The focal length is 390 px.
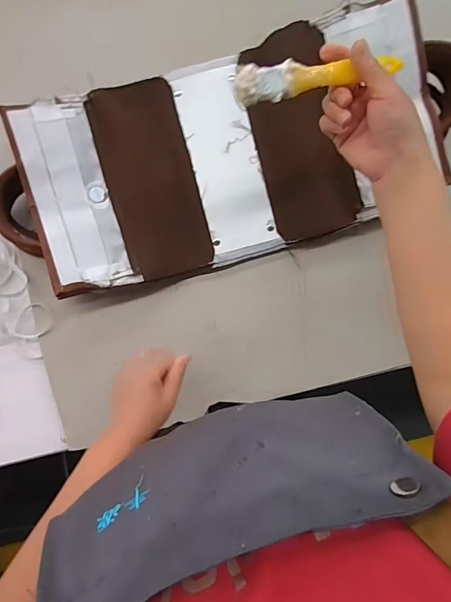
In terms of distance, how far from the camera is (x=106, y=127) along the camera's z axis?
1.528 feet

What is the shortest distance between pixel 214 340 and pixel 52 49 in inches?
17.62

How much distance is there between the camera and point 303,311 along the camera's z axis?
548 mm

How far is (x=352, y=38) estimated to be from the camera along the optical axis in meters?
0.473

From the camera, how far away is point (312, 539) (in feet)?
0.658

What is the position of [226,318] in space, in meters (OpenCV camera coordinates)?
(-0.001, 0.024, 0.535)

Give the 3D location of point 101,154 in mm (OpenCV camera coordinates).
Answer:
(-158, -185, 472)

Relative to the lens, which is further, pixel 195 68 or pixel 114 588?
pixel 195 68

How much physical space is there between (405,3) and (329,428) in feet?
1.530

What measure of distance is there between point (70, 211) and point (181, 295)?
0.178 metres

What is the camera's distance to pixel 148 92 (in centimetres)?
48.3

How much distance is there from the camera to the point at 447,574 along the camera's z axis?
7.08 inches

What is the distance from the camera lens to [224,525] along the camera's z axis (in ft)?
0.665

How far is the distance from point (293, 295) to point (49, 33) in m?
0.480

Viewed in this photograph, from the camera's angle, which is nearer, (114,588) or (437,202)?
(114,588)

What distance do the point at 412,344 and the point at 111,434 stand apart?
0.302 m

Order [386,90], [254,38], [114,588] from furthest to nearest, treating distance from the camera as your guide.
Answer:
[254,38] → [386,90] → [114,588]

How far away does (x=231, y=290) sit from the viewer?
0.535 m

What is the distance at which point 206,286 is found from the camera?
0.529m

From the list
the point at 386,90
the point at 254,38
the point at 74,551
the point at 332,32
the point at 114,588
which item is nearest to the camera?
the point at 114,588

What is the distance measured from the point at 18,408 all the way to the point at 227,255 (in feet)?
1.224

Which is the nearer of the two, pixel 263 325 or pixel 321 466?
pixel 321 466

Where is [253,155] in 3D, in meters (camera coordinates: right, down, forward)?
(0.035, -0.192, 0.510)
